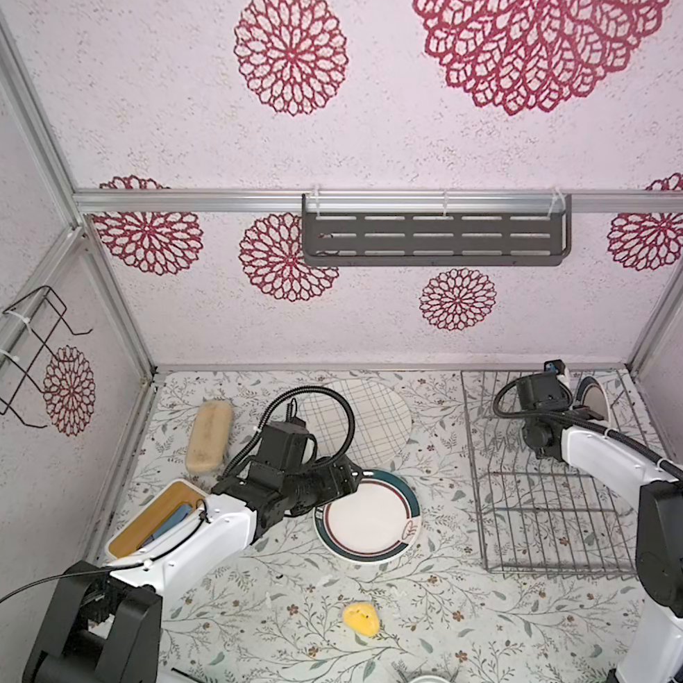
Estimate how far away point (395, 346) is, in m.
1.246
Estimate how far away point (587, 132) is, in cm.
87.0
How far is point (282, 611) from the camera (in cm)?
88.0
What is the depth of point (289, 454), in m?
0.699
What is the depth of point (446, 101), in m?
0.828
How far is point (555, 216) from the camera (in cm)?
94.7
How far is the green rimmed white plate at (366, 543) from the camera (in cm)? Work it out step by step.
True span ≈ 15.5 cm
Edge pixels: (323, 543), (409, 543)
Span in pixels = 409 − 323 = 86 px
Focal length ≈ 520 px
Depth = focal length × true span / span in pixels = 520 × 15.5 / 86 = 93.7 cm
